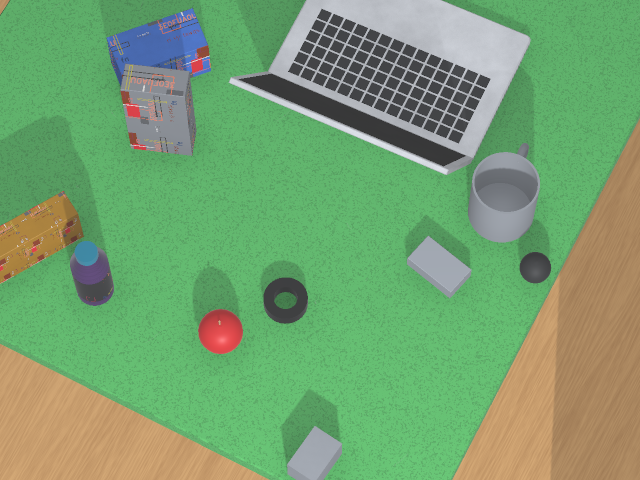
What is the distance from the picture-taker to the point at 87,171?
10.270 ft

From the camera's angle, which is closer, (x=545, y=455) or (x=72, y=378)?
(x=72, y=378)

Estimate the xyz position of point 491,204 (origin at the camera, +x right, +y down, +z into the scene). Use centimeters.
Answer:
(23.6, -4.9, 310.5)

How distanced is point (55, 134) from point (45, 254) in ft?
0.616

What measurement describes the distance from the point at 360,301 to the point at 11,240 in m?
0.476

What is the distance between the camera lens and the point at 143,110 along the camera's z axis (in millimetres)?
3024

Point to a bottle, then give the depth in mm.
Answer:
[91, 274], 2962 mm

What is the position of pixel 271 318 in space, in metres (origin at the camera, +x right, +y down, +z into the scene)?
(-0.066, 0.106, 3.043)

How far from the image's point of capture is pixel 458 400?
2999mm

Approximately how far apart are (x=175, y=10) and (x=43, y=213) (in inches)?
15.63

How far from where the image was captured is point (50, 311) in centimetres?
304.9

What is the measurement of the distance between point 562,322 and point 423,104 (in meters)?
0.797

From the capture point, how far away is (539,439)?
3748 mm

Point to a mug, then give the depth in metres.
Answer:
(504, 195), 3.110 metres

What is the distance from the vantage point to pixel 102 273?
2.970 metres

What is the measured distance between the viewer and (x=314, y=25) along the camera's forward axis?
320.4 centimetres

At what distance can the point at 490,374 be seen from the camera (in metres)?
3.013

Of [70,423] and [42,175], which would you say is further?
[70,423]
